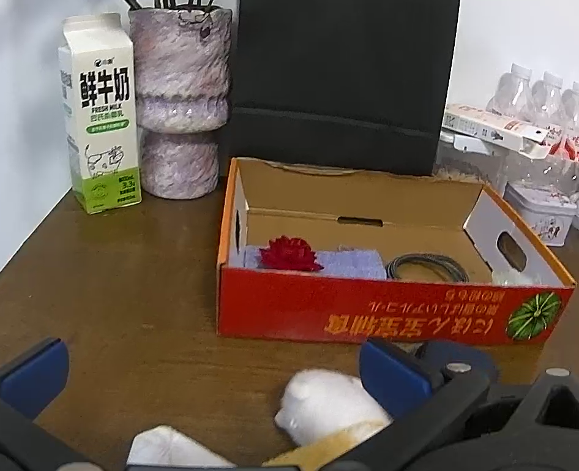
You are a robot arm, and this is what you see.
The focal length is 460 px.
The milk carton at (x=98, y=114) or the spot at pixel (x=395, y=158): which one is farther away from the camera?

the spot at pixel (x=395, y=158)

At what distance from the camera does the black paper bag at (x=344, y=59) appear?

19.4 inches

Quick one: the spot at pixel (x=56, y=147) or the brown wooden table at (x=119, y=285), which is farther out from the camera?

the spot at pixel (x=56, y=147)

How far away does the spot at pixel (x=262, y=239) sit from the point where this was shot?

20.0 inches

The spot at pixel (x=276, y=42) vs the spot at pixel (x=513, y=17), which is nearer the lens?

the spot at pixel (x=276, y=42)

